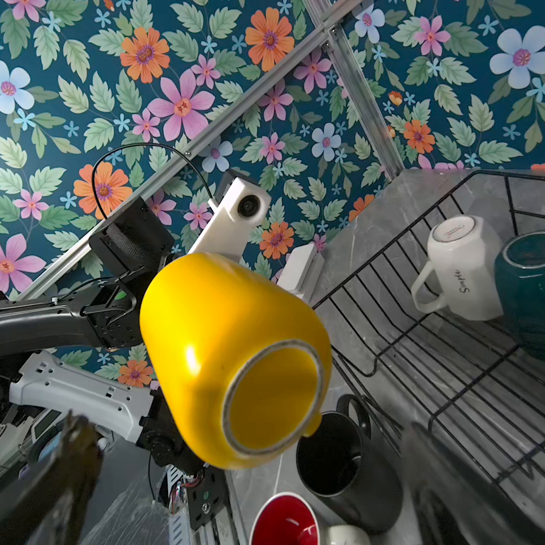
If you numbered the white mug @ (464, 245) and the yellow mug @ (237, 341) from right to left, which would get number 1: the yellow mug @ (237, 341) or the white mug @ (464, 245)?
Answer:
the white mug
Viewing the camera frame through a mirror by mistake, on which side of the gripper would the white mug @ (464, 245) seem to be, right or left?
Answer:
left
Which horizontal direction in the image must a gripper holding the black mug @ (343, 470) go to deliver it to the yellow mug @ (237, 341), right or left?
Answer:
left
When handing tools across in bottom-to-top image order, which of the yellow mug @ (237, 341) or the white mug @ (464, 245) passes over first?
Answer:
the yellow mug
Were the photo printed and hung upside down on a wall, which of the yellow mug @ (237, 341) or the white mug @ (464, 245) would be seen nearer the ceiling?
Answer:
the yellow mug
